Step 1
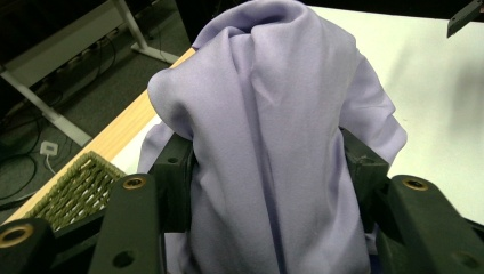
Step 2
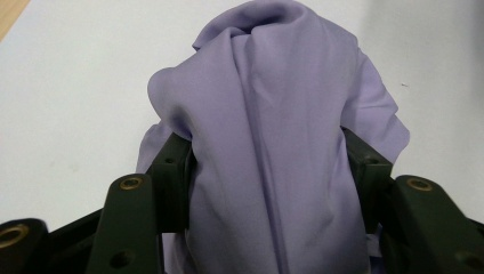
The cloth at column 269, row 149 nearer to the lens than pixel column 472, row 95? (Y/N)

Y

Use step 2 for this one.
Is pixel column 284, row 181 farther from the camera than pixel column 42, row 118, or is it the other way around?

pixel column 42, row 118

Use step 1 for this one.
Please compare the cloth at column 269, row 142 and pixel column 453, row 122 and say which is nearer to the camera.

the cloth at column 269, row 142

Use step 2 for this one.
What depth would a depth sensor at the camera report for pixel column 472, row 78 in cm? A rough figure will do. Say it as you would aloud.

twenty centimetres

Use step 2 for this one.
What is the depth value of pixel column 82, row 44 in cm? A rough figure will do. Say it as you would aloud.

twenty-four centimetres

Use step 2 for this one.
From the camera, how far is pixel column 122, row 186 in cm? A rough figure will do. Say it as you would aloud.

seven centimetres

